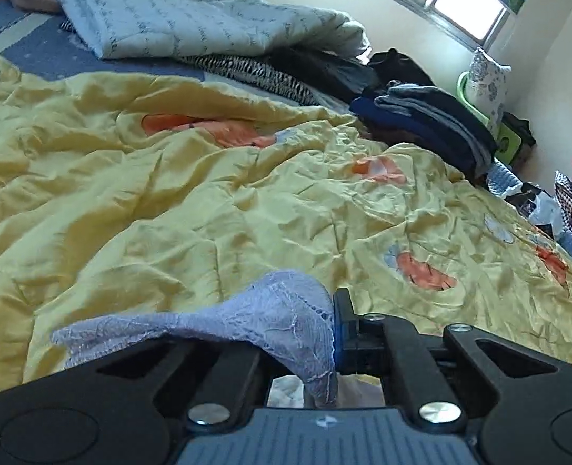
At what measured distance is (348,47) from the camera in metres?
1.02

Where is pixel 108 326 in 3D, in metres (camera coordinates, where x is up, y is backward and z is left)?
(-0.024, -0.092, 0.046)

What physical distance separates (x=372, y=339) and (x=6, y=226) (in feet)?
0.78

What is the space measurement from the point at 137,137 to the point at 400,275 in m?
0.30

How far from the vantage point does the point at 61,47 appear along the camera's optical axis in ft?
1.72

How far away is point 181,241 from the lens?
272 mm

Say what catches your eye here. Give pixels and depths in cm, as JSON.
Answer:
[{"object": "folded white quilt", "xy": [204, 17], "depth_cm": 75.7}]

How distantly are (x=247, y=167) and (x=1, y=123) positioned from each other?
25.6 cm

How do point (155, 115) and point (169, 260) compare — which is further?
point (155, 115)

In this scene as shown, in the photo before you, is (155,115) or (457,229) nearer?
(155,115)

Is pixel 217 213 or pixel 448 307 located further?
pixel 448 307

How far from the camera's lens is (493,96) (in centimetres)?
191.1

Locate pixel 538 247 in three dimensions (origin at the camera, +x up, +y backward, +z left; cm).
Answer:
(-3.4, -61.1, -45.5)

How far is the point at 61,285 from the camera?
7.99 inches

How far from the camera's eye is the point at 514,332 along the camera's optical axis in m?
0.36

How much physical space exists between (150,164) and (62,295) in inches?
6.49

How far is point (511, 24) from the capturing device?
200.0 centimetres

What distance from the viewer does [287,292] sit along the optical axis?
0.361 feet
